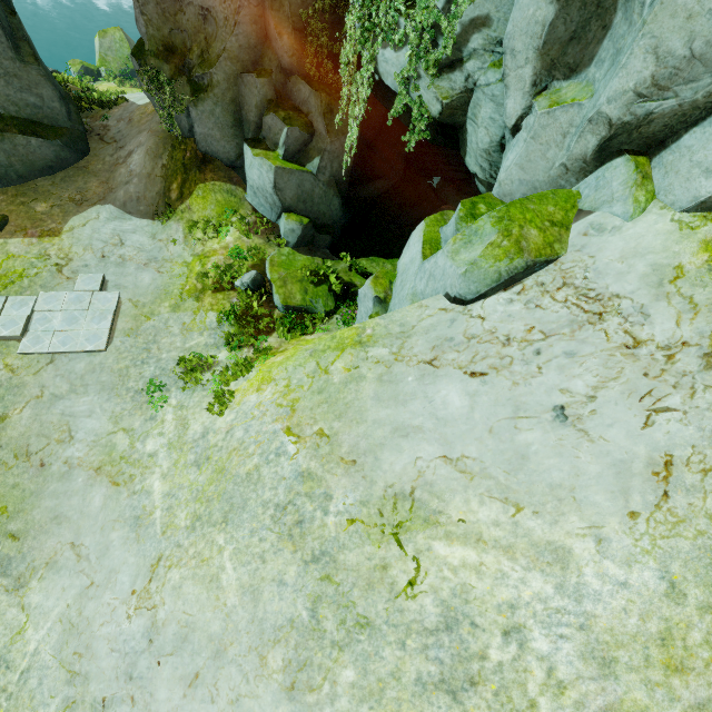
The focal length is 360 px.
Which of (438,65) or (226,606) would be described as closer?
(226,606)

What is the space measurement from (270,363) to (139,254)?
8.09 m

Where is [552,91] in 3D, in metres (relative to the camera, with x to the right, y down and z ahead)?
(3.46, -4.65, 6.27)

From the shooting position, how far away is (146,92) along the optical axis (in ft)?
43.3

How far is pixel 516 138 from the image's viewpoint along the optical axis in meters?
6.96

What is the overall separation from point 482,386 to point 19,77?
1976 centimetres

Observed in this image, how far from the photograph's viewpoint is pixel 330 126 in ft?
38.8

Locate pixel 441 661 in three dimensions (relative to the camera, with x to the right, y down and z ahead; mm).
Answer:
(1190, 4269, 4977)

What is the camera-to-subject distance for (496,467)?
5.41 metres

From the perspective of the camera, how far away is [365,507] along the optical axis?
235 inches

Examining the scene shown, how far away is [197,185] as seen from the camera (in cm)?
1366

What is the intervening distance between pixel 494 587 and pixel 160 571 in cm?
665

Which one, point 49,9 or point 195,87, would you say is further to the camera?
point 49,9

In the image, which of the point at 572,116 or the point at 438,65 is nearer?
the point at 572,116

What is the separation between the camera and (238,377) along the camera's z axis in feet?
32.8

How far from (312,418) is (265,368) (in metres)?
3.19

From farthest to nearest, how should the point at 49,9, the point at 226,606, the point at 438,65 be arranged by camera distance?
1. the point at 49,9
2. the point at 438,65
3. the point at 226,606

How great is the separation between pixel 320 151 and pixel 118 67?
1010 inches

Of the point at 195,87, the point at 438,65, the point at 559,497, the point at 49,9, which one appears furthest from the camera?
the point at 49,9

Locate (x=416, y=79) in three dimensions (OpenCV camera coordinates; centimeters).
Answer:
(132, -602, 775)

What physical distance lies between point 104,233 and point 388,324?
42.5 ft

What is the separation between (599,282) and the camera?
5898mm

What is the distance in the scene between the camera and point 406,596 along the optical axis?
17.5 feet
